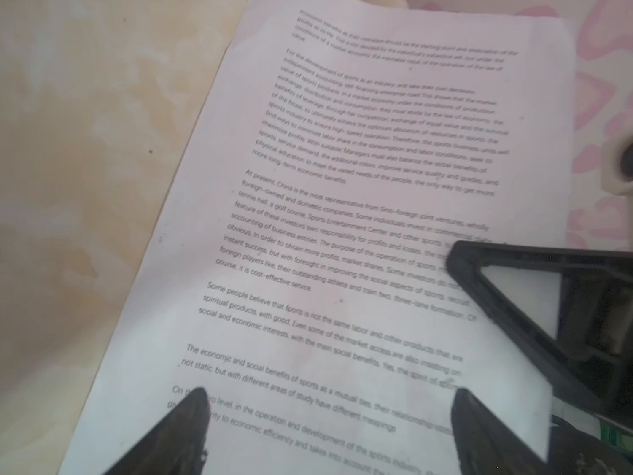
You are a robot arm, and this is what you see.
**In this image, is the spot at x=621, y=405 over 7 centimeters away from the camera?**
Yes

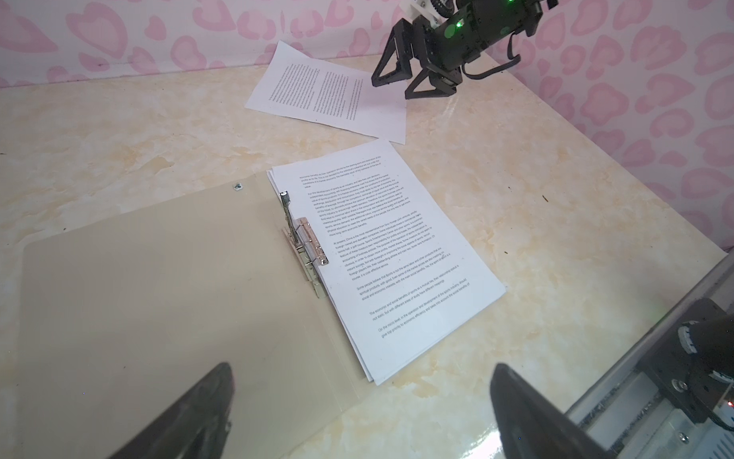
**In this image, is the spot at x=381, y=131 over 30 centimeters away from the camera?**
Yes

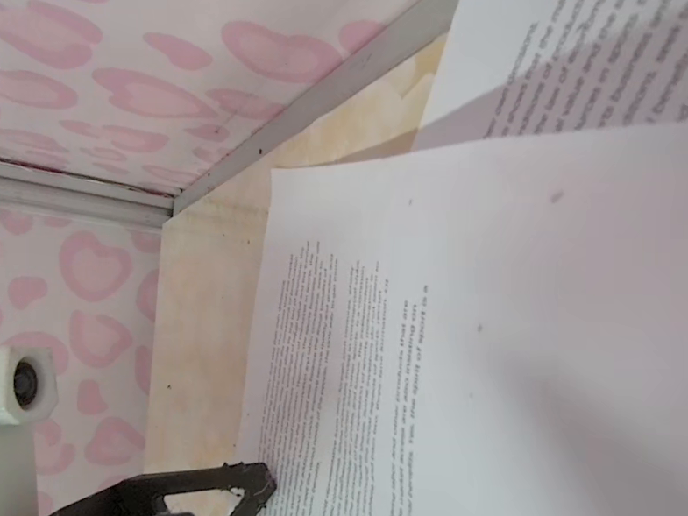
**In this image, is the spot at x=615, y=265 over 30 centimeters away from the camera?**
No

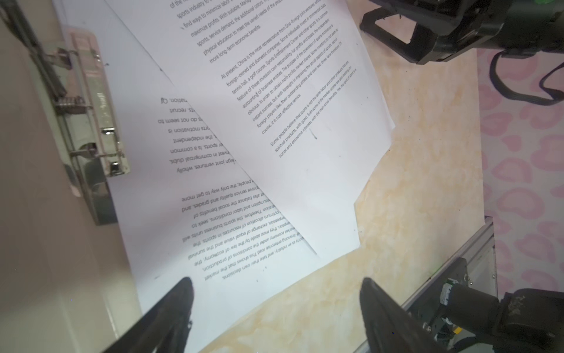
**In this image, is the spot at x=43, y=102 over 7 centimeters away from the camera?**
Yes

